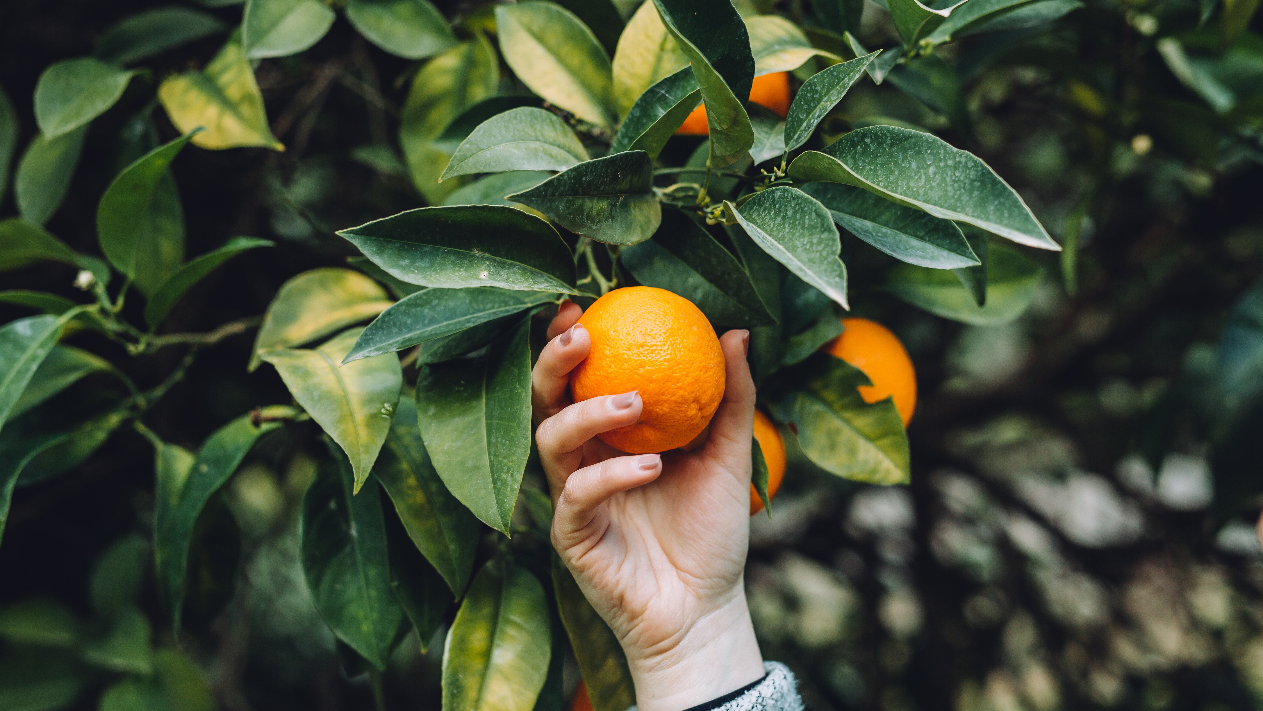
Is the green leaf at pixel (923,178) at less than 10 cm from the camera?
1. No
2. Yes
1
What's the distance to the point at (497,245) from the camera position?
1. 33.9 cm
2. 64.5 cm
1
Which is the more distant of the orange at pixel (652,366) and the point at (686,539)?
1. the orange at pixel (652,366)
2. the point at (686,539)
2
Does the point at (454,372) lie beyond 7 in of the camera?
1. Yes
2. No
1
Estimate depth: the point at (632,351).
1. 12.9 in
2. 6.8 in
1
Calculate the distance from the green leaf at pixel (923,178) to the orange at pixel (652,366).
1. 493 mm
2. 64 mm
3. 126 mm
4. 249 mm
3
